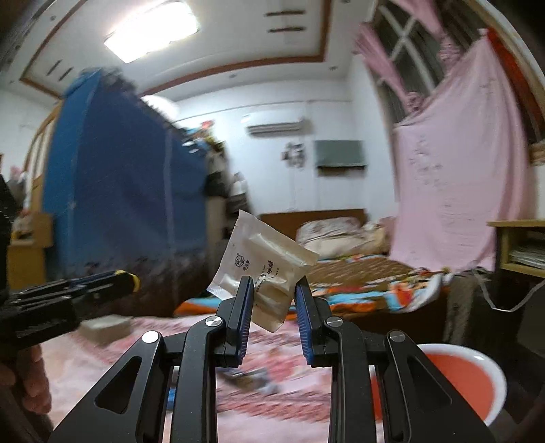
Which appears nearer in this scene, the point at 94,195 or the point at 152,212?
the point at 94,195

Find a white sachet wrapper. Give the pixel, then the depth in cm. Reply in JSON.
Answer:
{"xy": [263, 269], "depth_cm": 12.6}

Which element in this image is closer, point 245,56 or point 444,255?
point 444,255

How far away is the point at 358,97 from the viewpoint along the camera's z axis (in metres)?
2.37

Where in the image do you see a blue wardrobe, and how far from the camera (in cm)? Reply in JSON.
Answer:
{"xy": [119, 191], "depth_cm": 88.7}

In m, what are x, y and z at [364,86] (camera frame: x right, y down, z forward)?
(1.221, -1.816, 2.048)

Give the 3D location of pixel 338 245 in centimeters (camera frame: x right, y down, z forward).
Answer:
(70.2, 18.9, 207.9)

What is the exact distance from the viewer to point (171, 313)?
125.4 centimetres

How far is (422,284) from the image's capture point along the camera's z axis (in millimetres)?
807

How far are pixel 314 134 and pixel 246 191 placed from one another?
1284 mm

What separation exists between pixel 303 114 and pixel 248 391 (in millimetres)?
3251

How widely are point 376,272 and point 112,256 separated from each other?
158.1 centimetres

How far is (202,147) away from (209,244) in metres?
1.04

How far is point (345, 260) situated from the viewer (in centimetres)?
185.3

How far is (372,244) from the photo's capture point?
203.8cm

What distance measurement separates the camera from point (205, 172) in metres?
2.09

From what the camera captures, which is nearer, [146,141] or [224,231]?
[146,141]

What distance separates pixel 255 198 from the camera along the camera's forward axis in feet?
9.38

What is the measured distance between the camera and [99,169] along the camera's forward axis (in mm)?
740

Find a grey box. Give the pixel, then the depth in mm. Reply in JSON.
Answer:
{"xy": [105, 327], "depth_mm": 308}
